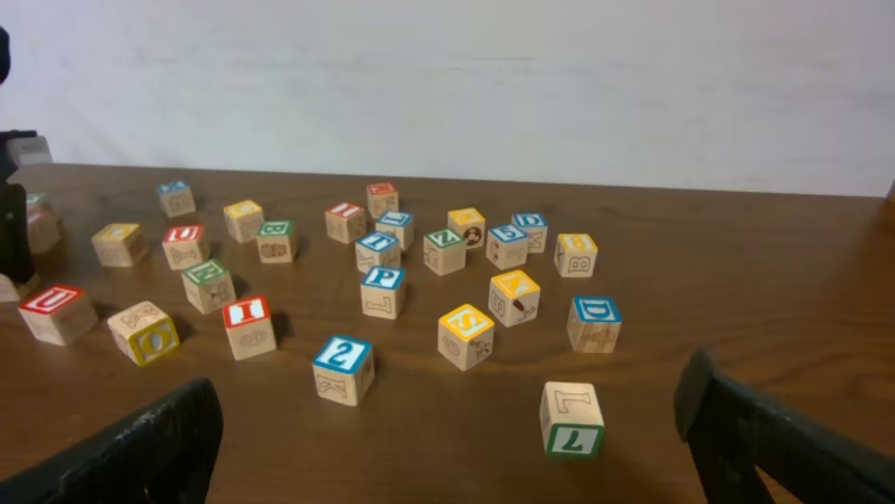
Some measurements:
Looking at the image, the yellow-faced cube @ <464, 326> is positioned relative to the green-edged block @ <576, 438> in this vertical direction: up.
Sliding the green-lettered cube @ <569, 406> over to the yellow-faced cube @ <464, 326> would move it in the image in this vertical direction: up.
